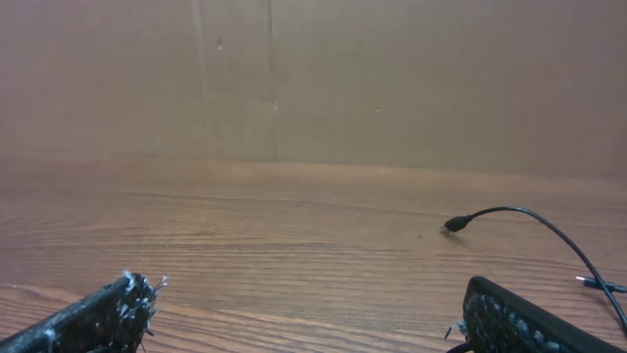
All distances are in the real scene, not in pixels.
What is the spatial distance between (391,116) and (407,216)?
21.1 centimetres

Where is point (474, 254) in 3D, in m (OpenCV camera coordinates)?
(0.200, 0.097, 0.386)

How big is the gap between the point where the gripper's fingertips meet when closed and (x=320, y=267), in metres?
0.29

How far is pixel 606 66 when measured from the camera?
1.662 feet

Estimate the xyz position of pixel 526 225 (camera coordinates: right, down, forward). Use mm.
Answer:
(301, 69, 439)

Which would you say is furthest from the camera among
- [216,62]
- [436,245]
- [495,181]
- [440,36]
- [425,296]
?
[216,62]

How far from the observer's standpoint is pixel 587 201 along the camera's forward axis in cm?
49.4

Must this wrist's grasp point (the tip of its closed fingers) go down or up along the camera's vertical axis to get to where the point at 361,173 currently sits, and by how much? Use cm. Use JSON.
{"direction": "up", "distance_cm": 3.9}

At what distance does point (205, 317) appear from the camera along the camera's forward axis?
0.31 m

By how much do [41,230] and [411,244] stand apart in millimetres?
511

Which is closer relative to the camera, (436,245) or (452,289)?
(452,289)

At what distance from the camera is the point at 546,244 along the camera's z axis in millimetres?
401

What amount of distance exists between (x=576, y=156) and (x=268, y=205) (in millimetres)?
558

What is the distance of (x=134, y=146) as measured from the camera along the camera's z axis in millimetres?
701

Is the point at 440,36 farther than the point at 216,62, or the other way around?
the point at 216,62

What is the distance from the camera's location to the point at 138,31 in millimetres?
595

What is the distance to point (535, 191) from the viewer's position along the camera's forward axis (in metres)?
0.53

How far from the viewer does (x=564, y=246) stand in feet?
1.30

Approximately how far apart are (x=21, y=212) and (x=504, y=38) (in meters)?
0.82

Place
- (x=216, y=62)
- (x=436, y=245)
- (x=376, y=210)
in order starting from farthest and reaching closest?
(x=216, y=62), (x=376, y=210), (x=436, y=245)

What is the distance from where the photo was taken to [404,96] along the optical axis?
0.57 m

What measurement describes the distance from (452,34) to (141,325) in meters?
0.58

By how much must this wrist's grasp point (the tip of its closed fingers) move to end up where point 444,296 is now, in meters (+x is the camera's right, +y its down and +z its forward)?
(0.139, 0.091, 0.233)

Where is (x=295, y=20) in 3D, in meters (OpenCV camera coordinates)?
(-0.026, -0.268, 0.547)

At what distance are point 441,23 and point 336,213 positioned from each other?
1.163 feet

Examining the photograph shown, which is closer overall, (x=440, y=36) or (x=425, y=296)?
(x=425, y=296)

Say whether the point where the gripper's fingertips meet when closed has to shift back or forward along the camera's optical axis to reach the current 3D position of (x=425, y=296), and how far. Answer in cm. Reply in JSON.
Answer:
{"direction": "forward", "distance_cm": 23.4}
